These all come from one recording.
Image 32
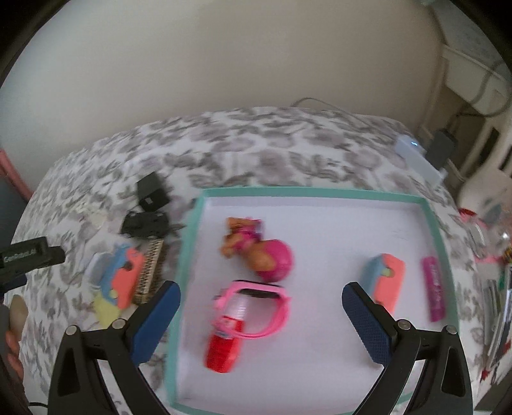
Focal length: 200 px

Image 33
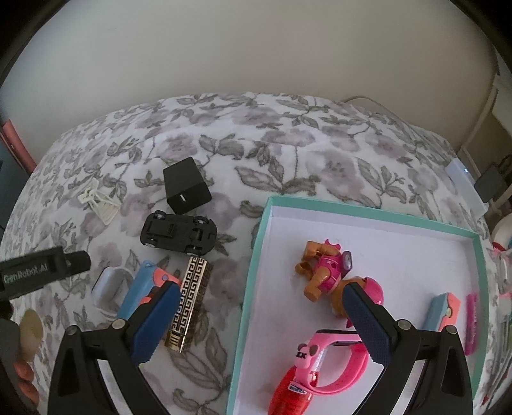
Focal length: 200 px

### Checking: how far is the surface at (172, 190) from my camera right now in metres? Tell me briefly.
Close to 0.178 m.

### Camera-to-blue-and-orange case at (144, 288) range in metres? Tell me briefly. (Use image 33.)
Its depth is about 0.130 m.

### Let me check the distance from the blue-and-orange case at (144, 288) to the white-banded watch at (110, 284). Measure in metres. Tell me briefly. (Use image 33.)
0.059 m

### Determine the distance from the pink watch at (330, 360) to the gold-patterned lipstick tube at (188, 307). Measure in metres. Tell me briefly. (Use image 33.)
About 0.123 m apart.

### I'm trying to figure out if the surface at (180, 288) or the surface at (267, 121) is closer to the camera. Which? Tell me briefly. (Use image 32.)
It's the surface at (180, 288).

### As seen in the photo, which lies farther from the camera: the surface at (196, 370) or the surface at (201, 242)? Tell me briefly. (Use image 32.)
The surface at (201, 242) is deeper.

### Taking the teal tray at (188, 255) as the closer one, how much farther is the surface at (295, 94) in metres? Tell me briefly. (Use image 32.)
by 0.197 m

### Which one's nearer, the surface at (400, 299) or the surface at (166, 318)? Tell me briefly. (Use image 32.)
The surface at (166, 318), I think.

